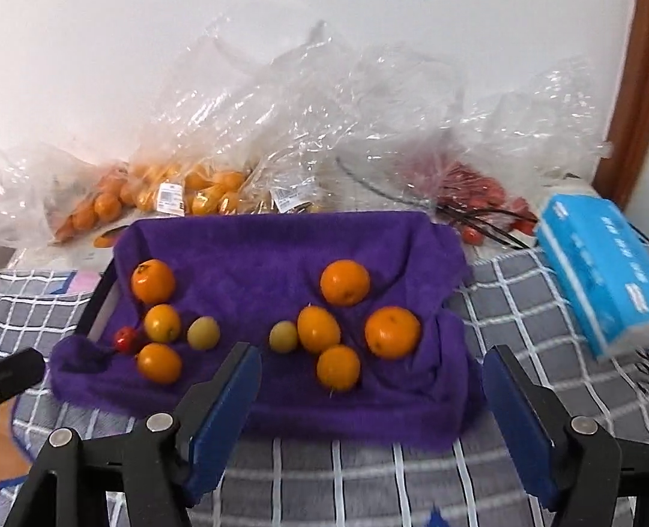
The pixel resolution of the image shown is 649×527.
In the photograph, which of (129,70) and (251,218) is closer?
(251,218)

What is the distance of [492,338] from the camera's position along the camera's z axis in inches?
11.10

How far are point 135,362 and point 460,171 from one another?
0.390 meters

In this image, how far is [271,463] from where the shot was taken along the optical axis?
0.231 metres

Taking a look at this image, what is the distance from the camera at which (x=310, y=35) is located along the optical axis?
15.19 inches

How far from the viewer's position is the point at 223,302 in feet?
1.085

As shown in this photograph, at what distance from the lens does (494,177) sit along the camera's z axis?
39.5cm

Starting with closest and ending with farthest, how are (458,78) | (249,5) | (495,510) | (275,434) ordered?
(495,510) → (275,434) → (249,5) → (458,78)

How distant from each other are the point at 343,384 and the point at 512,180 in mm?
308

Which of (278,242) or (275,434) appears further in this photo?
(278,242)

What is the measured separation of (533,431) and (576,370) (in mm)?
233

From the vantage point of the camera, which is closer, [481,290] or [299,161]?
[481,290]

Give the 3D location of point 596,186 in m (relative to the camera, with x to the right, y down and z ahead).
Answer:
(0.447, -0.127, 0.484)

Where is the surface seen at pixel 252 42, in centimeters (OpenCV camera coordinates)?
(-9.7, -27.0, 39.5)

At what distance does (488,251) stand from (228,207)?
29.2 centimetres

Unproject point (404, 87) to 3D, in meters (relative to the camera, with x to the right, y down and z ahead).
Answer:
(0.079, -0.183, 0.346)

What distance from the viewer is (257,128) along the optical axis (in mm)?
402

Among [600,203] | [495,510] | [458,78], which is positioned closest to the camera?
[495,510]

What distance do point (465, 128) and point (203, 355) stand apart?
0.379 metres

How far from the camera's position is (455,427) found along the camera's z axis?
21.3 centimetres

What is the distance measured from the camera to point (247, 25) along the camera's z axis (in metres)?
0.379

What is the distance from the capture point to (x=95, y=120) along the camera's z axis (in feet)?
1.513

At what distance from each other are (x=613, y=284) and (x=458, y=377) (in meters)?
0.150
